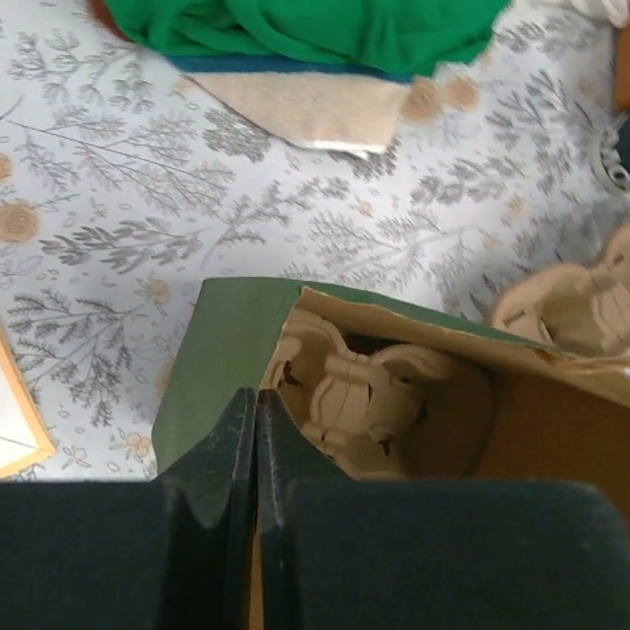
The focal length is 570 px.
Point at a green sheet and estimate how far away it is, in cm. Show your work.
Location: (394, 36)
Edge pixels: (130, 38), (490, 38)
Span in pixels = 490 − 130 = 360 px
Actual span ≈ 24.5 cm
Distance from the camera = focal length × actual span / span in pixels = 570 × 24.5 / 360 = 38.8 cm
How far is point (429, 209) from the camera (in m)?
0.45
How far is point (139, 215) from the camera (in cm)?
40.1
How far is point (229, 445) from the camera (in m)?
0.10
